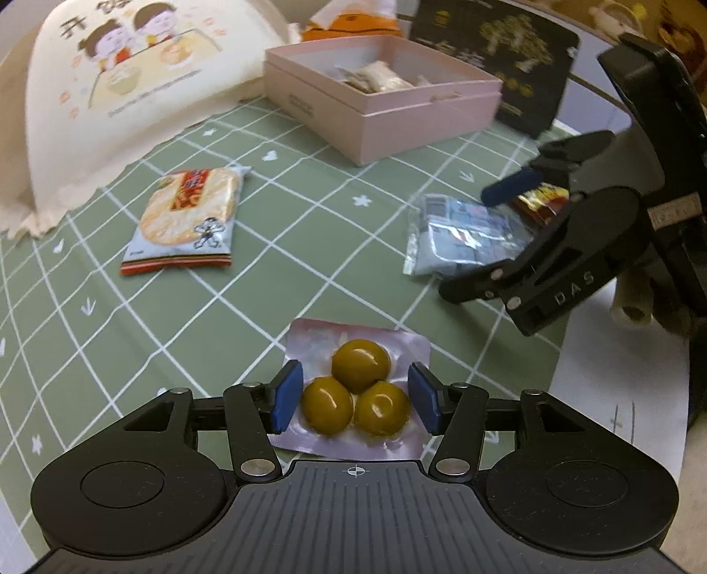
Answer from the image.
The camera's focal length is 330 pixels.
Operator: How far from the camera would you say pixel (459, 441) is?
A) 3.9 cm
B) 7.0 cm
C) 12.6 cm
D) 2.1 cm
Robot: B) 7.0 cm
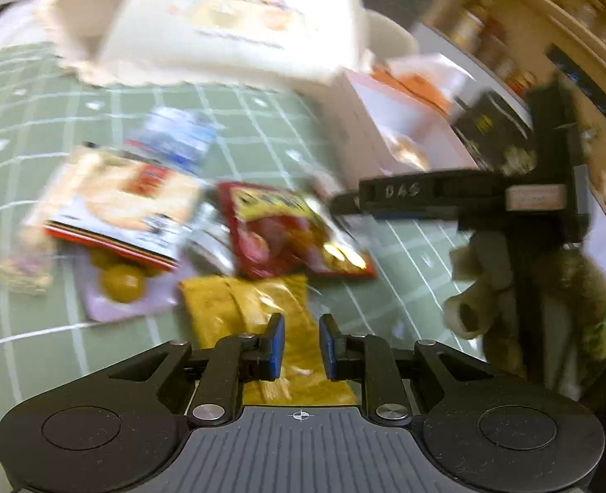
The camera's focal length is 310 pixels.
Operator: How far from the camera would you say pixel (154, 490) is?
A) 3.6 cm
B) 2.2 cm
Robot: A) 3.6 cm
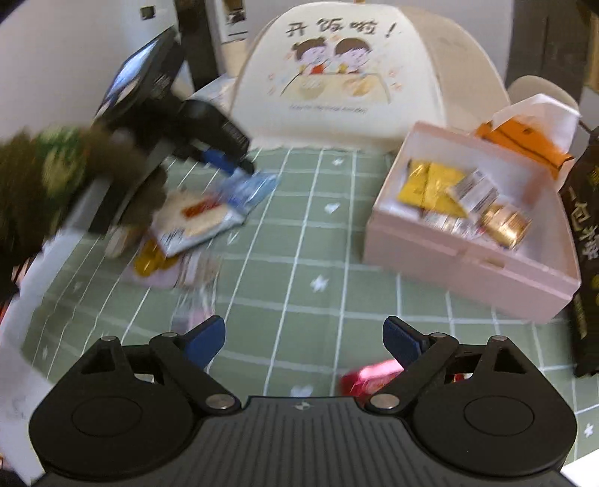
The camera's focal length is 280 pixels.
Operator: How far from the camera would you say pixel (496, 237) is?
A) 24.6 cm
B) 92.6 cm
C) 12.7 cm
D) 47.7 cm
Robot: A) 24.6 cm
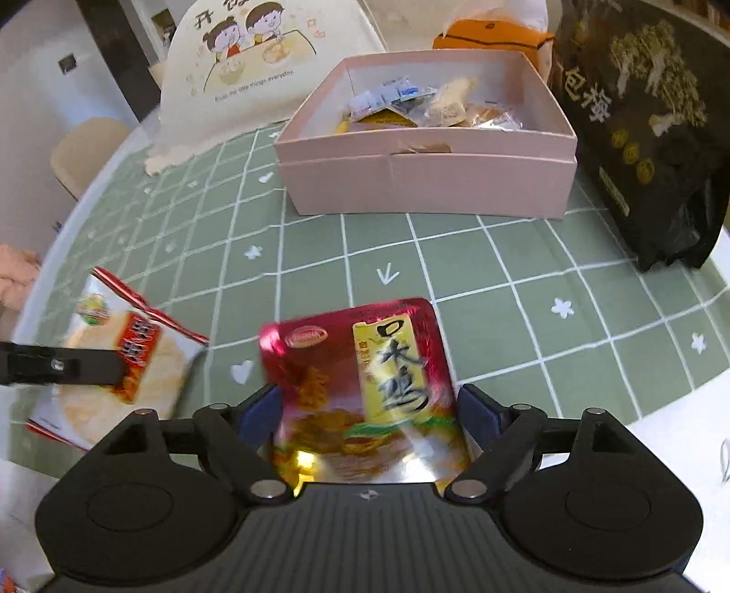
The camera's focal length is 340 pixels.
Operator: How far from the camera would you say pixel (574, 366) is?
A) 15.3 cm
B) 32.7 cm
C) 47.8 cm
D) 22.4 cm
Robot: A) 15.3 cm
